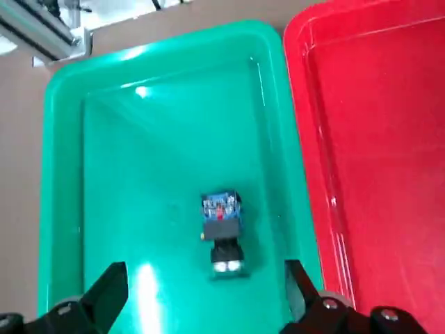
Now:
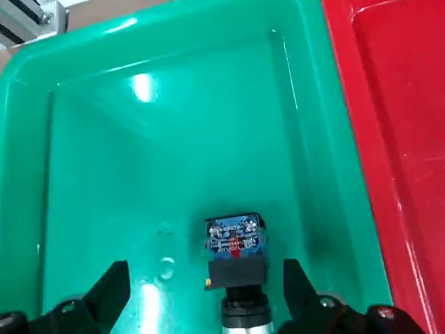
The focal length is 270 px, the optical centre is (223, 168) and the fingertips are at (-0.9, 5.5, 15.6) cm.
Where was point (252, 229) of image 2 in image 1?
[231, 201]
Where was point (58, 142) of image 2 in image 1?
[89, 139]
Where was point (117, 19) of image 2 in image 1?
[133, 48]
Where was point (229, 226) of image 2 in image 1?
[216, 199]
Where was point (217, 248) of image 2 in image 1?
[208, 214]
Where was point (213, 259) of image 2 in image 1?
[205, 221]
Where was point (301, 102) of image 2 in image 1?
[268, 112]
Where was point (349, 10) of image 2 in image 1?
[303, 47]
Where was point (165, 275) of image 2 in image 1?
[173, 233]
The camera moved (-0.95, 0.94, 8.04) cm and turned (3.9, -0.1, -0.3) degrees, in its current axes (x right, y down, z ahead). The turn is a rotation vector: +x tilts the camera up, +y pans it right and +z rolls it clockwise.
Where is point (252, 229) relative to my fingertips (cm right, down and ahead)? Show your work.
In image 1: (231, 201)
Lens distortion: small
Without the rotation = (231, 201) rotated by (-3.9, 0.1, 0.3) degrees = (231, 220)
Parallax in x = 231 − 252 = -21 px
Pixels from centre = 231 − 223 = 8 px
Depth = (focal length × move right − pixels from centre × move ahead) / parallax = (270 × (-0.95) − 8 × 8.04) / (-21) = (-256.5 − 64.32) / (-21) = -320.82 / (-21) = 15.3 cm
Right of the camera = (x − centre x) × depth / focal length = (252 − 223) × 15.3 / 270 = 1.6 cm
Down from the camera = (y − centre y) × depth / focal length = (229 − 168) × 15.3 / 270 = 3.5 cm
From the fingertips = (right, down, depth) − fingertips = (1.6, 3.5, 15.3) − (-0.9, 5.5, 15.6) = (2.5, -2.0, -0.3) cm
Between the fingers? no
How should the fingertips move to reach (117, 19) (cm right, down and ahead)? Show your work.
In image 1: (133, 48)
Lens distortion: small
Without the rotation = (133, 48) rotated by (-3.9, 0.1, 0.3) degrees = (137, 69)
Parallax in y = 69 − 19 = 50 px
Pixels from centre = 69 − 168 = -99 px
Depth = (focal length × move down − pixels from centre × move ahead) / parallax = (270 × 0.94 − (-99) × 8.04) / 50 = (253.8 − (-795.96)) / 50 = 1049.76 / 50 = 21.0 cm
Right of the camera ≈ -8.4 cm
Down from the camera ≈ -11.7 cm
From the fingertips = (right, down, depth) − fingertips = (-8.4, -11.7, 21.0) − (-0.9, 5.5, 15.6) = (-7.5, -17.2, 5.4) cm
Between the fingers? no
